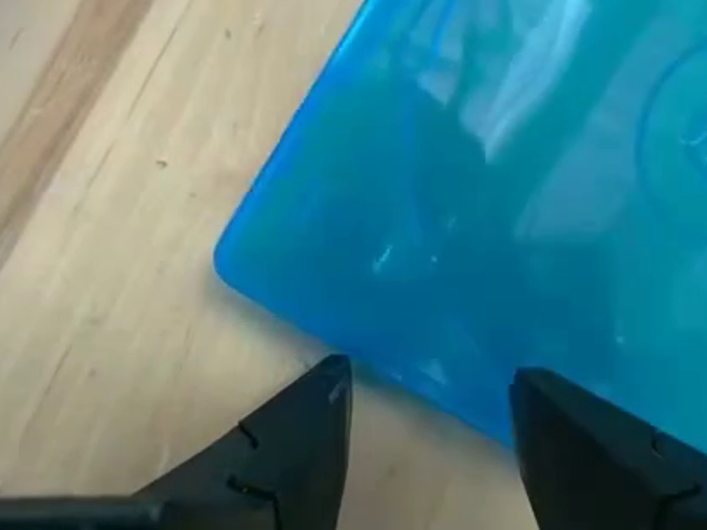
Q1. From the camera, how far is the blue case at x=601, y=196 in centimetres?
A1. Around 10.8 cm.

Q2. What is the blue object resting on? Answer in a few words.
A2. On a wooden surface

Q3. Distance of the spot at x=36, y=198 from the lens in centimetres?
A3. Roughly 9.4 cm.

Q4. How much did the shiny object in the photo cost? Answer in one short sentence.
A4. I can't tell its price from the photo.

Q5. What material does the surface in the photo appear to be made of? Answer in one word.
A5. Wood

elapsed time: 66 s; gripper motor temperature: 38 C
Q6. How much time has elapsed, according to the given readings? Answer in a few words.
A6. 66 seconds

